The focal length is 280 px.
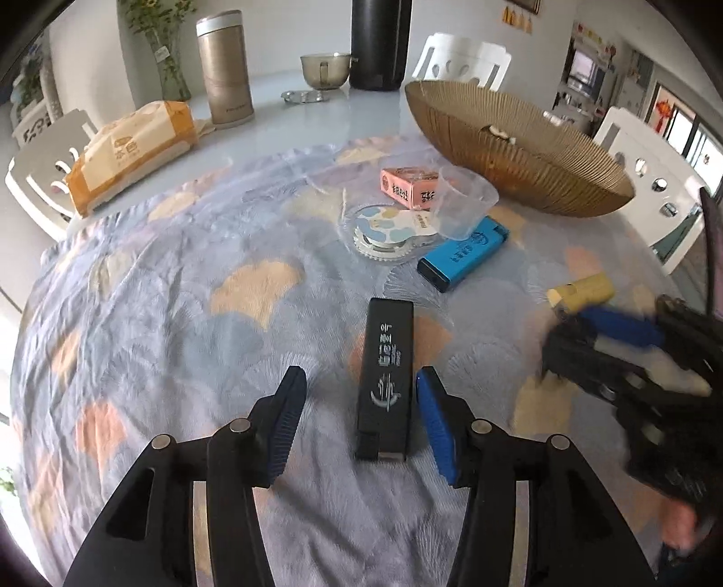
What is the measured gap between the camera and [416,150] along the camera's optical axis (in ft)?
0.880

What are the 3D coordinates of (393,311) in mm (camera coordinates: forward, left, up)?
(141, -18, -5)

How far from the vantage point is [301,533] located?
8.7 cm

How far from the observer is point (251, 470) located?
0.210 feet

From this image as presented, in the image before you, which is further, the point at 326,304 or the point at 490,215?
the point at 490,215

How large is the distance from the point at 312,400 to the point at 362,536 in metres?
0.069

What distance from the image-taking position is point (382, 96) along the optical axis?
41.9 cm

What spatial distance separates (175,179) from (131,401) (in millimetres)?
245

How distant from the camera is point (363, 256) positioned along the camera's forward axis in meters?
0.176

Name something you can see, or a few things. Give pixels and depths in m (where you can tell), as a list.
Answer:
- round blister pack (388, 230): 0.170 m
- gold flask (226, 68)
- clear cup (465, 208)
- tissue pack (132, 152)
- pink box (409, 187): 0.178 m
- black flask (378, 41)

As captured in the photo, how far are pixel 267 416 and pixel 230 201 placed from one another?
0.193m

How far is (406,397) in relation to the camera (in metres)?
0.116

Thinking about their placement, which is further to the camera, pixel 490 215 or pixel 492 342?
pixel 490 215

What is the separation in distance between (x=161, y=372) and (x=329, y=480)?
4.23 inches

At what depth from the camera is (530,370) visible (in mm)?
133

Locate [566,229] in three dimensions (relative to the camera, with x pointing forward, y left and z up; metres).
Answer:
(0.210, -0.204, 0.071)

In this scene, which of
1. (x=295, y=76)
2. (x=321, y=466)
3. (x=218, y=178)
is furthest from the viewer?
(x=295, y=76)

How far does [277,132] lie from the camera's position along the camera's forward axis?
11.89 inches
